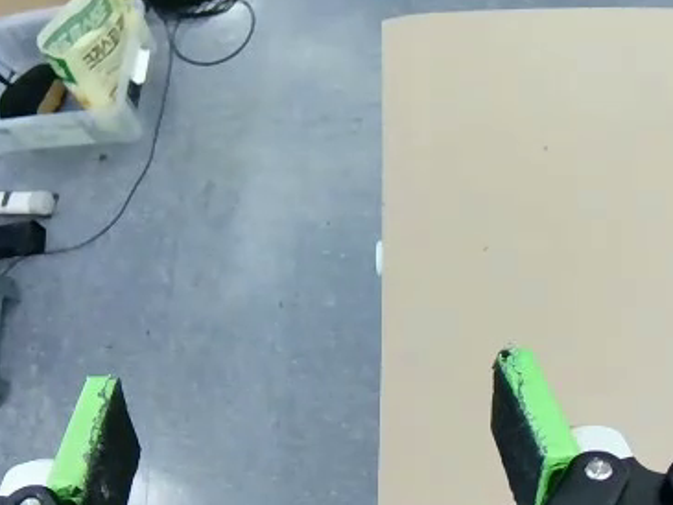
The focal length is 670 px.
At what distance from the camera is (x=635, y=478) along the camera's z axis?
3.78 inches

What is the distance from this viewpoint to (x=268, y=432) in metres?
1.364

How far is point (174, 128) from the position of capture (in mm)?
1682

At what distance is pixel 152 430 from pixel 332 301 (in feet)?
1.617

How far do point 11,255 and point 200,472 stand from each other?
0.794 meters

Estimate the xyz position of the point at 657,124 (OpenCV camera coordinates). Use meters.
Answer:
(0.263, -0.101, 0.496)

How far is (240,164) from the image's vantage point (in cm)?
160.5

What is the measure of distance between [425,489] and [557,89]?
1.092 ft

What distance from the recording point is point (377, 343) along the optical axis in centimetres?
139.2

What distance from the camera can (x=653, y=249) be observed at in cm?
46.2

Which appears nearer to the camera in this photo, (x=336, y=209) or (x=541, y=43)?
(x=541, y=43)

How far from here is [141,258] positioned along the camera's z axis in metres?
1.563

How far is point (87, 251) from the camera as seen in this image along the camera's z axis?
160.0cm

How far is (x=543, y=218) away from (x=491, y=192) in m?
0.045

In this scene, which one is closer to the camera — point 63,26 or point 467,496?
point 467,496

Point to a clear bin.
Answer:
[54, 107]

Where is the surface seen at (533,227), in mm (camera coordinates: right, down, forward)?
(147, -17, 485)
